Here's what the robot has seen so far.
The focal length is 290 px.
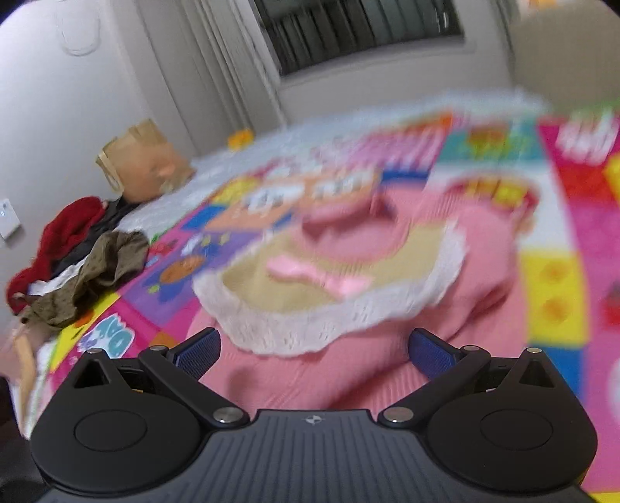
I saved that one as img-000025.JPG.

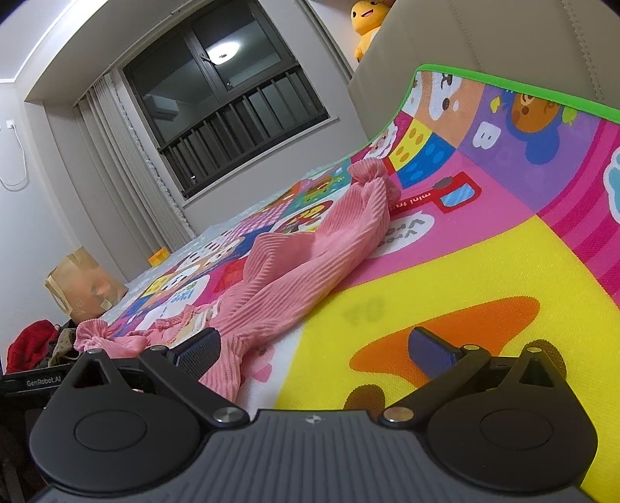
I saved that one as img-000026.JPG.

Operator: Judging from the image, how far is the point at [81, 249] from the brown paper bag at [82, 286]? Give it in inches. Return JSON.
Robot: {"result_in": 8.1}
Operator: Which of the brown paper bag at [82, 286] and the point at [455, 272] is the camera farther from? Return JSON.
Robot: {"result": "brown paper bag at [82, 286]"}
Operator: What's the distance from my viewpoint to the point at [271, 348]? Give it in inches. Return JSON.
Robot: {"result_in": 7.7}
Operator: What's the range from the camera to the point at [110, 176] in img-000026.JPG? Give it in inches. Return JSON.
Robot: {"result_in": 80.1}
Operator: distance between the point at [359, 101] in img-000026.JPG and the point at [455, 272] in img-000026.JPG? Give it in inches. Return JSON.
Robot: {"result_in": 45.0}
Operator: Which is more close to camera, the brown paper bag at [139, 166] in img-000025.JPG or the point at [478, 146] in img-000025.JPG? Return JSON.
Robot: {"result": "point at [478, 146] in img-000025.JPG"}
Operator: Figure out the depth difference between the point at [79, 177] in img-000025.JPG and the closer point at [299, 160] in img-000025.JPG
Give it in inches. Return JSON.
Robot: {"result_in": 18.1}
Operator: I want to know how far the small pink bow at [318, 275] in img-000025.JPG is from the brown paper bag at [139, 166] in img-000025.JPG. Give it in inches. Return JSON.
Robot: {"result_in": 40.9}
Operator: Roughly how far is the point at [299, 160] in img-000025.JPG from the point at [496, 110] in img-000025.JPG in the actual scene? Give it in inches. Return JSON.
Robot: {"result_in": 20.2}
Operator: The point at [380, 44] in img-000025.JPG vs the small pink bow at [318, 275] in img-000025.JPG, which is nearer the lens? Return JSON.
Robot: {"result": "small pink bow at [318, 275] in img-000025.JPG"}
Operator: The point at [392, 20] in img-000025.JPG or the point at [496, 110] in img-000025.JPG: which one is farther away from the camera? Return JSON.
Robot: {"result": "point at [392, 20] in img-000025.JPG"}
